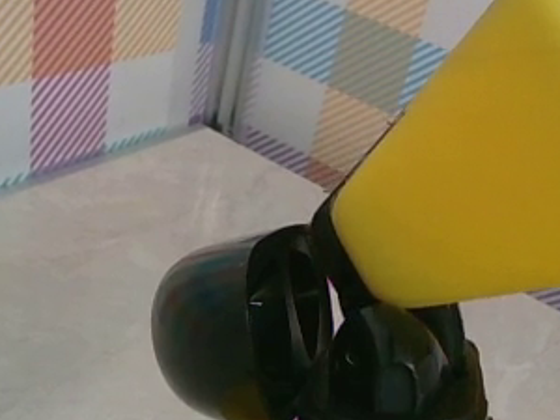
Prompt: From where the camera sits, does pixel column 469, row 55 lie nearer than pixel column 359, row 19?
Response: Yes.

Prompt: Report the depth value at pixel column 223, row 81. Reply in plain English.
Response: The distance from the camera to pixel column 223, row 81 is 85.8 centimetres.

Prompt: Checking: how far is pixel column 236, row 32 from my camera right now? Reply in plain English.
Response: The camera sees pixel column 236, row 32 at a depth of 82.5 centimetres.

Prompt: Where along the depth axis is pixel column 370, row 344, counting from the camera? Reply in plain English.
Response: Measured from the camera, pixel column 370, row 344 is 7.2 centimetres away.

Prompt: Give the depth of pixel column 230, row 294 relative to the camera. Reply in plain English.
Response: Measured from the camera, pixel column 230, row 294 is 7.3 centimetres away.

Prompt: Compute the depth of pixel column 176, row 101 in camera coordinates. Reply in plain English.
Response: The camera sees pixel column 176, row 101 at a depth of 83.1 centimetres.

Prompt: how far pixel column 236, row 32 from pixel column 359, row 19
Reply in plain English.
Response: In the real scene, pixel column 236, row 32 and pixel column 359, row 19 are separated by 14.4 centimetres, point to point.

